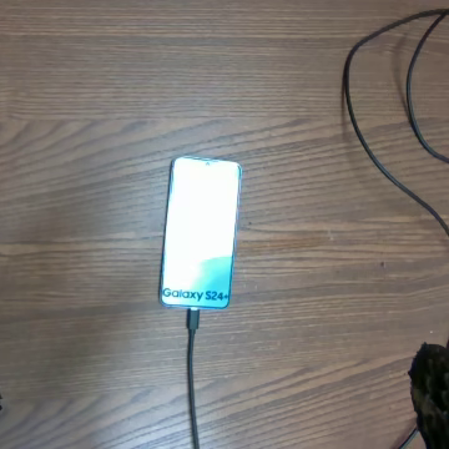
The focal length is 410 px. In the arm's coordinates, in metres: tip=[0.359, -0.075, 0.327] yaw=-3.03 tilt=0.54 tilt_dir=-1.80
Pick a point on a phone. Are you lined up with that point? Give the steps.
Phone: pixel (205, 178)
Going straight down, the gripper lands at: (124, 273)
Offset right in the image ≈ 0.083 m
Offset up in the image ≈ 0.101 m
Image right, in the arm's axes = (cos(yaw), sin(yaw)) = (cos(-3.03), sin(-3.03)) = (-0.994, -0.111)
Image up, in the arm's axes = (-sin(yaw), cos(yaw)) = (0.111, -0.994)
Move = offset right × image right + offset up × image up = 0.083 × (-0.994, -0.111) + 0.101 × (0.111, -0.994) = (-0.071, -0.110) m
Goal = tip + move = (0.359, -0.075) + (-0.071, -0.110) = (0.288, -0.185) m
Length of the move = √((-0.071)² + (-0.110)²) = 0.131 m
Lined up (within 0.02 m)? 0.131 ≥ 0.02, so no
